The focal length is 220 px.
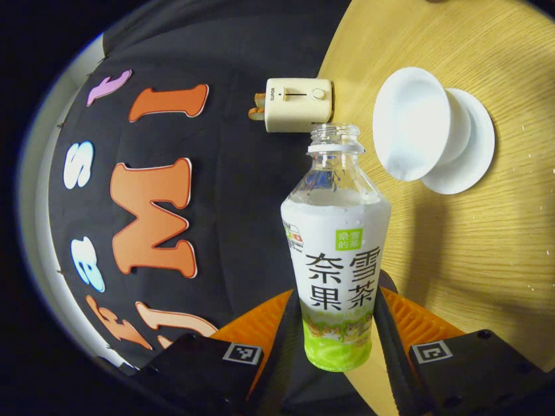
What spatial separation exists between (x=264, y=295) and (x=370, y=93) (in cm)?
61.6

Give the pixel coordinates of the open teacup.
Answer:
(408,123)

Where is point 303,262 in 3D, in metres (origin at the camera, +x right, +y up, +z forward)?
(0.012, -0.031, 0.100)

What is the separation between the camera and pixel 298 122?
0.476 metres

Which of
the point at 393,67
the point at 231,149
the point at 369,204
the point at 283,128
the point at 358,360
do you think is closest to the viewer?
the point at 369,204

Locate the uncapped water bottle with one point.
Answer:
(337, 240)

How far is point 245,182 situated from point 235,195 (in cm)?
5.2

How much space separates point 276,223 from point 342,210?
1.754ft

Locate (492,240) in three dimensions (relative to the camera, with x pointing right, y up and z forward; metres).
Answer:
(0.144, -0.028, 0.087)

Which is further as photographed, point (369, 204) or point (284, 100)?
point (284, 100)

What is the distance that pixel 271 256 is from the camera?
59.7cm

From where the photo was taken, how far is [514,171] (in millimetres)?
66

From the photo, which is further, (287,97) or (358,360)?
(287,97)

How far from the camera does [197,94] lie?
0.640m

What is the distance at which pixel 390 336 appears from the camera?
0.072 meters

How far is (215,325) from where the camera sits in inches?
21.69

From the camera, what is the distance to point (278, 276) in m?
0.589

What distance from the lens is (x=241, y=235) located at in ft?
1.962

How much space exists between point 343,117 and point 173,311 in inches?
30.27
